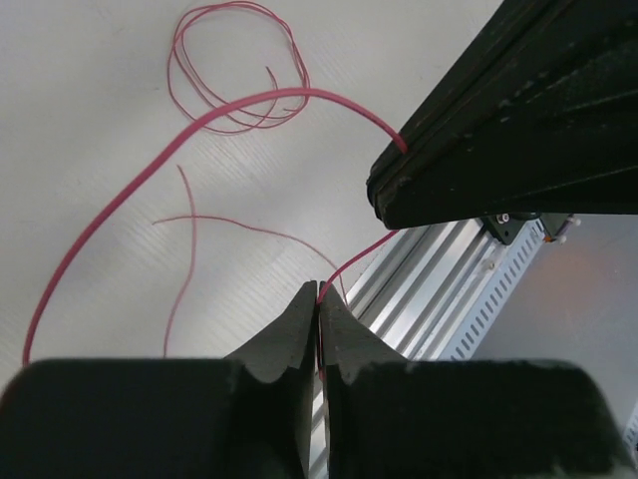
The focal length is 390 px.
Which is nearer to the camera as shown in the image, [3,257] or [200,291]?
[3,257]

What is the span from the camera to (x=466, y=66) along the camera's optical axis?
0.232 ft

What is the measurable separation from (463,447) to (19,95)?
12.35 inches

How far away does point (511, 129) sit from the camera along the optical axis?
0.222ft

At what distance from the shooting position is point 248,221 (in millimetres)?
313

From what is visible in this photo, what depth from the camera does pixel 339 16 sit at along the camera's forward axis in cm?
34.9

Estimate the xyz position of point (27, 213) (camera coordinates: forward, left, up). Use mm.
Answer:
(246, 187, 21)

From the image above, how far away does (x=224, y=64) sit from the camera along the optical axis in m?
0.302

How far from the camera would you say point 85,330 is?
0.857ft

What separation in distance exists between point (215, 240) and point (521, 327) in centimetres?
38.0

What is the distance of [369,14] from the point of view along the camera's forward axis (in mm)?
364

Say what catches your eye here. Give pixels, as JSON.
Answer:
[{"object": "wire", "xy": [354, 261]}]

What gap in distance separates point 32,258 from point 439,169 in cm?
27.1

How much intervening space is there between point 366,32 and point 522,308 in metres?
0.357

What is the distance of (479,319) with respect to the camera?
1.424ft

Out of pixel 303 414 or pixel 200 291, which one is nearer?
pixel 303 414

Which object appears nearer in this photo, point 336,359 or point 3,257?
point 336,359

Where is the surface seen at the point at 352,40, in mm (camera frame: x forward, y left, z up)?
(356, -28, 188)
